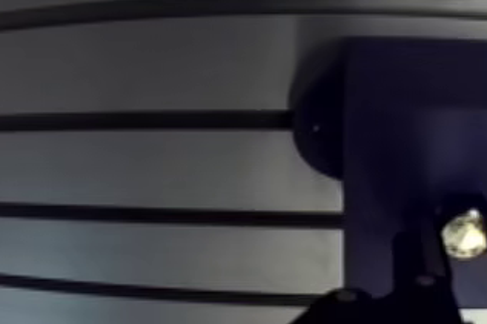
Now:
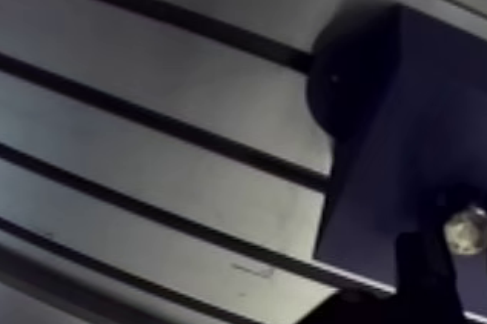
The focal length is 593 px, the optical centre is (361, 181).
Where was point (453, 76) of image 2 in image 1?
[401, 97]
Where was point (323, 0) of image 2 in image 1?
[279, 58]
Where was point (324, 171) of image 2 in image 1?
[338, 209]
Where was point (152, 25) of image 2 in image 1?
[142, 134]
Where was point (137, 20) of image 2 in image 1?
[127, 135]
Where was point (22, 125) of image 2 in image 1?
[66, 258]
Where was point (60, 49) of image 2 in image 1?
[72, 183]
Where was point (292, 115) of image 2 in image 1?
[295, 170]
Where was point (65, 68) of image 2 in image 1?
[83, 197]
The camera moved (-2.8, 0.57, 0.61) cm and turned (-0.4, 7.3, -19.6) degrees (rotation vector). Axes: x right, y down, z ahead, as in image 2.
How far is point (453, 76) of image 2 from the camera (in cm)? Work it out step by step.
Same point in image 1: (401, 97)
Lens distortion: small
Without the rotation = (401, 97) rotated by (0.4, -7.3, 19.6) degrees = (353, 99)
Parallax in x = 353 - 453 = -100 px
Pixels from centre = 353 - 361 = -8 px
Depth = (focal length * move right - pixels from centre * move ahead) / parallax = (593 * (-2.8) - (-8) * 0.61) / (-100) = (-1660.4 - (-4.88)) / (-100) = -1655.52 / (-100) = 16.6 cm
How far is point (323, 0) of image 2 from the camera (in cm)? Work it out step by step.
Same point in image 1: (279, 58)
Lens distortion: too large to triangulate
Depth ~ 21.9 cm
